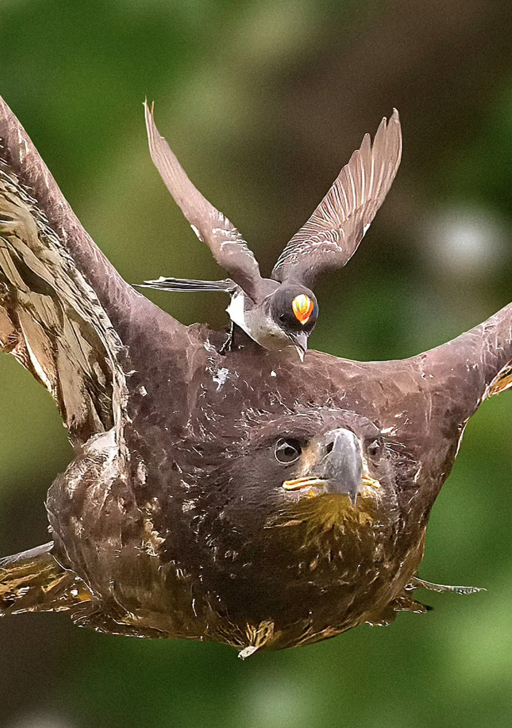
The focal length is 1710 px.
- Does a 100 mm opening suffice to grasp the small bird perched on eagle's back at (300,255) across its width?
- no
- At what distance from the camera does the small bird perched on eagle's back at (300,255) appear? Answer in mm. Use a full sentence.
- The z-distance from the camera to the small bird perched on eagle's back at (300,255) is 871 mm.
